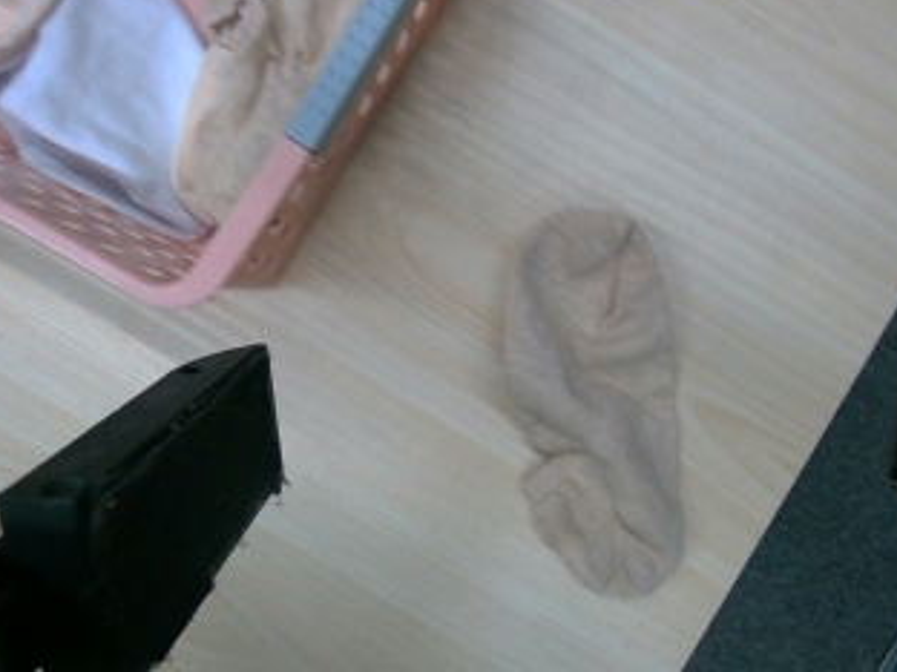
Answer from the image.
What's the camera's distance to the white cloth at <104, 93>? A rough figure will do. 245mm.
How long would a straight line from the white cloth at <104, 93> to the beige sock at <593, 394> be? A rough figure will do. 234mm.
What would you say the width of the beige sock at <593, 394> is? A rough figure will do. 74mm.
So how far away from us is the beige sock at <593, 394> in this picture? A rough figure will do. 277mm.
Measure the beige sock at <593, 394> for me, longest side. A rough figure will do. 170mm.
